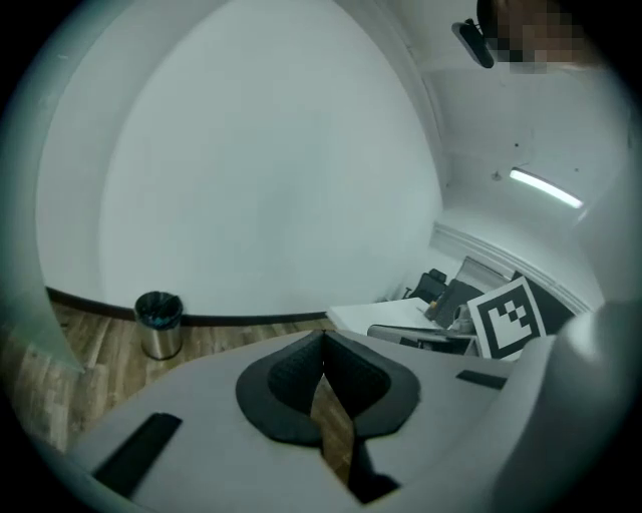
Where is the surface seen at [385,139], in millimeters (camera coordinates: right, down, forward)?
(570, -1050, 1112)

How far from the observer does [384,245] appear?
1.789 m

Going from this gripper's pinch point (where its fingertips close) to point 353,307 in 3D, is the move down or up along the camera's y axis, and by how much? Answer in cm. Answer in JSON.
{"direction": "down", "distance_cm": 10.5}

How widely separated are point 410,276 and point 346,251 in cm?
247.2

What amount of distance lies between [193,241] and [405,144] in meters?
2.039

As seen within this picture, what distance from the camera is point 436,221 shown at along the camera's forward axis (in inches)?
112.76

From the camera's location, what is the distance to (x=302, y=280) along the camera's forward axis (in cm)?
121.9

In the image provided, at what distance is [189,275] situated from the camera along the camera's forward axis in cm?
67.3

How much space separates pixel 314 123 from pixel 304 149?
0.595ft

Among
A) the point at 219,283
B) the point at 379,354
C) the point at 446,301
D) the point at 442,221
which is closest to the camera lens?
the point at 379,354

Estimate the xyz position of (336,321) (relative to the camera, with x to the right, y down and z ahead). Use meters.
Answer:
(0.035, 0.165, 0.359)

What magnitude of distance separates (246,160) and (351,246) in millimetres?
1091

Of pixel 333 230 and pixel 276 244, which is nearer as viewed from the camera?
pixel 276 244

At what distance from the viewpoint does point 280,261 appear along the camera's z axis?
1011 millimetres

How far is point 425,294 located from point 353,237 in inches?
79.05

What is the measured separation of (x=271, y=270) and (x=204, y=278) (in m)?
0.424

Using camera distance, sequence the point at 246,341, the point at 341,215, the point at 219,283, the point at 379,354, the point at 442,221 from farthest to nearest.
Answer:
the point at 442,221 → the point at 341,215 → the point at 246,341 → the point at 219,283 → the point at 379,354

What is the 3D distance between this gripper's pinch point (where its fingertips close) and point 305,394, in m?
0.053

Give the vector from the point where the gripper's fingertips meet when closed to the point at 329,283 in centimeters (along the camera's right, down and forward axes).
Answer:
(5.9, 21.5, 133.2)

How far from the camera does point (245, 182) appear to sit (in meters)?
0.682

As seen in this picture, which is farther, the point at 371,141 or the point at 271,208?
the point at 371,141

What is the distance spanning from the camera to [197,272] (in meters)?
0.698

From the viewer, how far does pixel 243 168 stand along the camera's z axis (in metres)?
0.645

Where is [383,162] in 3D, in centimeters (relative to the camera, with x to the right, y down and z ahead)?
(56.4, -85.9, 121.4)

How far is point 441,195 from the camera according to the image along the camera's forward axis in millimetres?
2644

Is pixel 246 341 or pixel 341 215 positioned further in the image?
pixel 341 215

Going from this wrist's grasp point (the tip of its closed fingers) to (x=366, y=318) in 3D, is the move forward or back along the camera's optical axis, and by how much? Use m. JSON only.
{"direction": "forward", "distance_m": 0.303}
